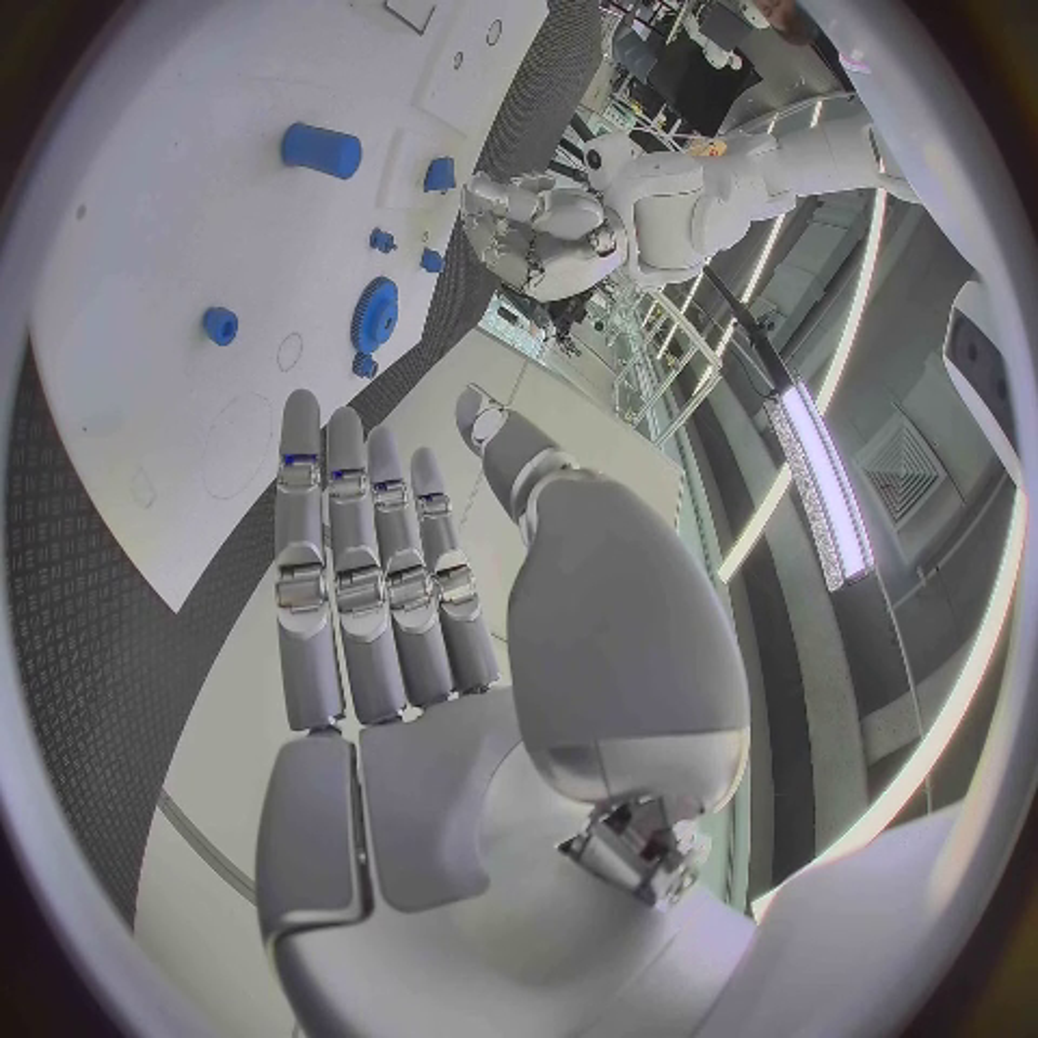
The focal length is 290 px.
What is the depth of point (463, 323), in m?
0.62
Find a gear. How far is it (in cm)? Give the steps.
Position in the image: (375, 314)
Endpoints: (363, 354), (388, 278)
Size in pixels = sqrt((388 - 363)^2 + (354 - 278)^2) = 80 px
Real size: about 6.3 cm
Distance from the camera = focal length * real size / size in pixels = 290 * 6.3 / 80 = 22.8 cm
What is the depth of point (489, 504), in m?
1.35
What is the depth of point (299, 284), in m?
0.14
